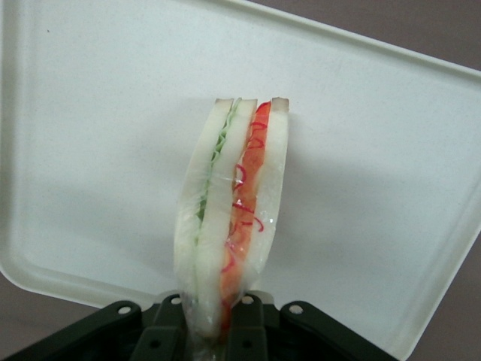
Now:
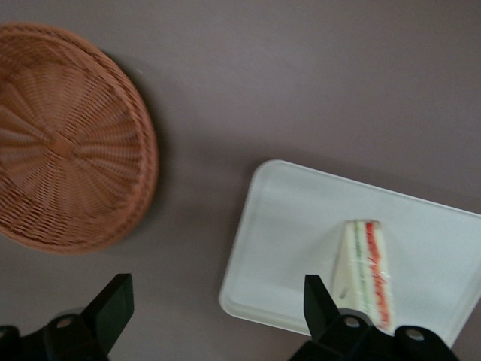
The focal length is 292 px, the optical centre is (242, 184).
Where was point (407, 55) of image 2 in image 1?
out of view
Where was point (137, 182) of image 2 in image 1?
out of view
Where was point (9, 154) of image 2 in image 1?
out of view
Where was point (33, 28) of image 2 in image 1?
out of view
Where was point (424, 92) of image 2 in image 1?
out of view
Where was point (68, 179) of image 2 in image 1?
out of view
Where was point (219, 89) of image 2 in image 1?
out of view
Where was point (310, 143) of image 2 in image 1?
out of view
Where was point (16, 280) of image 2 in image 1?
out of view
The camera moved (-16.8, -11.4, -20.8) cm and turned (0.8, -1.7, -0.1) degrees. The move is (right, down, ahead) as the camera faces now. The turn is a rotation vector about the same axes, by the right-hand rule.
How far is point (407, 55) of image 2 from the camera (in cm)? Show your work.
In image 1: out of view, so can't triangulate
Estimated depth ≈ 36.1 cm
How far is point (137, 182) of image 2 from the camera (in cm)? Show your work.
In image 1: out of view, so can't triangulate
Estimated depth ≈ 40.6 cm
